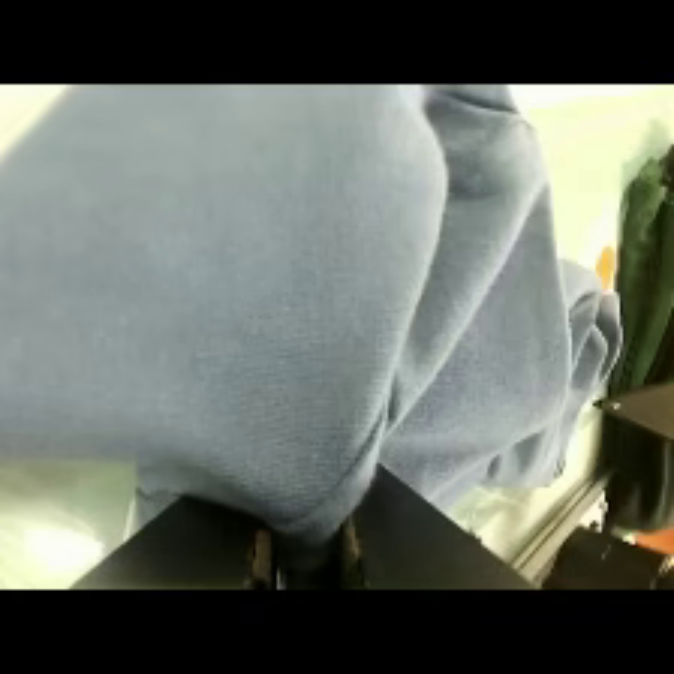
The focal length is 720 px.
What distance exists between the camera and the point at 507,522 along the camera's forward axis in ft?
1.70

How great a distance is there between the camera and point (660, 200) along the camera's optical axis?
0.55 metres

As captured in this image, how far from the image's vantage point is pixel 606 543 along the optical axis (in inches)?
22.50

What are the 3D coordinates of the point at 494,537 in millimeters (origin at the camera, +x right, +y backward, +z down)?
(127, -508, 133)

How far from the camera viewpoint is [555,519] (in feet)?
1.93

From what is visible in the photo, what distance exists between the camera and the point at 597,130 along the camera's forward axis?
49.4cm

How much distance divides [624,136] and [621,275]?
11.1 cm

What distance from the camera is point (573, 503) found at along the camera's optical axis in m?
0.61

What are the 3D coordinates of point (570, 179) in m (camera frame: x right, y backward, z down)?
(0.170, -0.479, -0.113)

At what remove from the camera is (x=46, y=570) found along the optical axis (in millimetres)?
231

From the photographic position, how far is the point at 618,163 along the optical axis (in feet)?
1.74

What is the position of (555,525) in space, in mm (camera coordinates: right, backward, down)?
(195, -585, 143)

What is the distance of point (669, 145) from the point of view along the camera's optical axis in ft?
1.97

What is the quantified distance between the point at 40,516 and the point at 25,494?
0.035 feet
